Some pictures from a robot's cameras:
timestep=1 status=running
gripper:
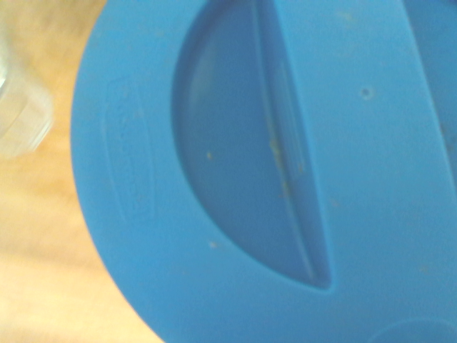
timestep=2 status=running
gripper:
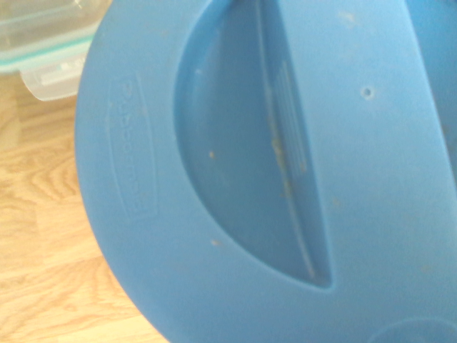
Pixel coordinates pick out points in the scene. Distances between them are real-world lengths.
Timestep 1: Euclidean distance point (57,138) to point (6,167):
5.1 cm.
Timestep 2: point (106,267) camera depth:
33.5 cm.
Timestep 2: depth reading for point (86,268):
33.5 cm.
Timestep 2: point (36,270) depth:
33.5 cm.
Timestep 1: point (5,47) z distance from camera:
39.8 cm.
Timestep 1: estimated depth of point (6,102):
39.6 cm.
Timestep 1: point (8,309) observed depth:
38.6 cm.
